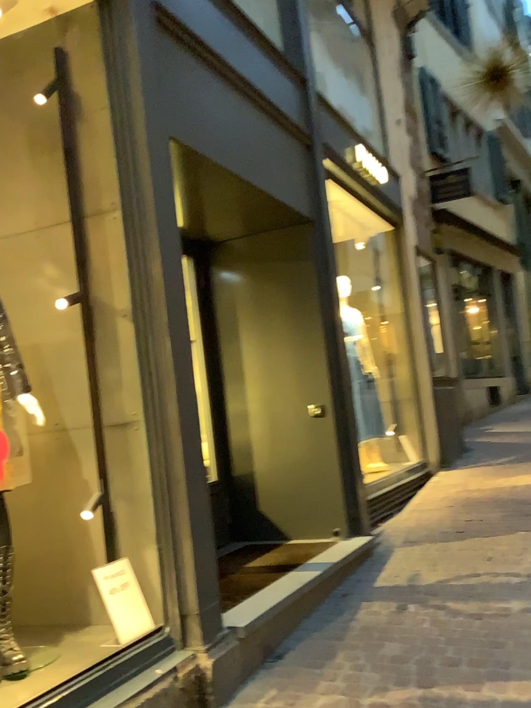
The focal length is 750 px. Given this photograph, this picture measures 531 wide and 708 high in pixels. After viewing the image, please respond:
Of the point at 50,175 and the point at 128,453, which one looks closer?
the point at 128,453

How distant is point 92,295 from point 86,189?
0.47 meters

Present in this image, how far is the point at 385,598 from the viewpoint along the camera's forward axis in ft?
12.8

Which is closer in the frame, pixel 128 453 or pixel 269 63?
pixel 128 453

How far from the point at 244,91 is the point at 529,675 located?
3.32 metres

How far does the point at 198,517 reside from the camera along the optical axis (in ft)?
10.3

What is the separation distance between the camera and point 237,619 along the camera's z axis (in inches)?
135

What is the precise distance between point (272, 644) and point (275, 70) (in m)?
3.48

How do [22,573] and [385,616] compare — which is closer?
[22,573]

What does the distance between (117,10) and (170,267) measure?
112 cm

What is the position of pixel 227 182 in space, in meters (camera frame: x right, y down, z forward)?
(-0.22, -0.95, 4.20)

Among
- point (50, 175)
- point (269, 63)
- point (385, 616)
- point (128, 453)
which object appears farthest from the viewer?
point (269, 63)

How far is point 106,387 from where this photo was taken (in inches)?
125

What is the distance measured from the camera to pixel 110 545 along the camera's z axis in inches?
124

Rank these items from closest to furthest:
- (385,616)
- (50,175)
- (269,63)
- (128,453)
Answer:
(128,453)
(50,175)
(385,616)
(269,63)

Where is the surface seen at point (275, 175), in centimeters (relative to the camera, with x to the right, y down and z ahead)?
(6, -110, 465)

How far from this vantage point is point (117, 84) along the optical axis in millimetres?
3243

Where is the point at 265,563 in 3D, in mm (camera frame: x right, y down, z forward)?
(0, 1213, 4300)

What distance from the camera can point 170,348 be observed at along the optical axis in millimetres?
3118

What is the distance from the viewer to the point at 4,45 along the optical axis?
3457mm

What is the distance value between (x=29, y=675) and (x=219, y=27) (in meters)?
3.52

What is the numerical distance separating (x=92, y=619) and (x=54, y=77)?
238 cm

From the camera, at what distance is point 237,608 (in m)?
3.54
